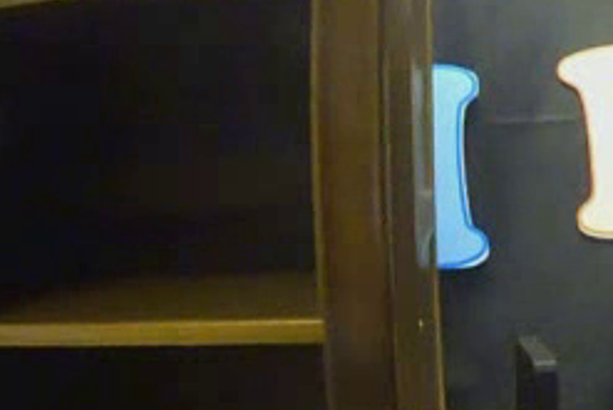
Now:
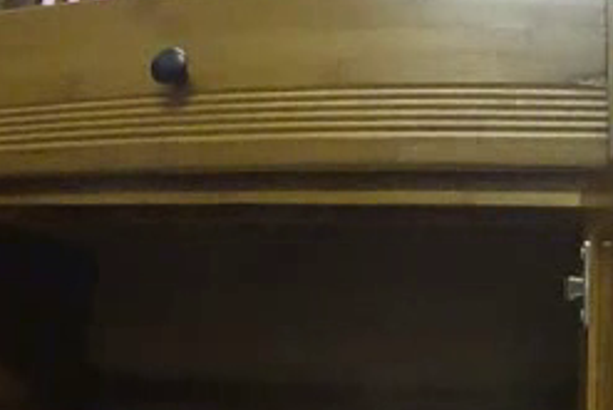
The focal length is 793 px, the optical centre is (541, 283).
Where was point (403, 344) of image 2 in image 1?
[243, 168]
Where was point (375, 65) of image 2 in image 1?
out of view
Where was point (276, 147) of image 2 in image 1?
out of view
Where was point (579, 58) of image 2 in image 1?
out of view
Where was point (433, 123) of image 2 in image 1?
out of view
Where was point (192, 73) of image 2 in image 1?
out of view
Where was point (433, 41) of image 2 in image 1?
out of view
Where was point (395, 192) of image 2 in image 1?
out of view
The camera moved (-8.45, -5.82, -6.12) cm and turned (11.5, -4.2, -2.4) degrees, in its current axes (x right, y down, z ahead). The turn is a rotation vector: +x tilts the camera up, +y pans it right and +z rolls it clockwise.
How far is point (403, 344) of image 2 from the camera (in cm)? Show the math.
Same point in image 1: (243, 168)
Lens distortion: too large to triangulate
Estimated depth ≈ 79.2 cm
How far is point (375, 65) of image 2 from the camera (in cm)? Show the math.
Same point in image 1: out of view, so can't triangulate
Estimated depth ≈ 47.4 cm
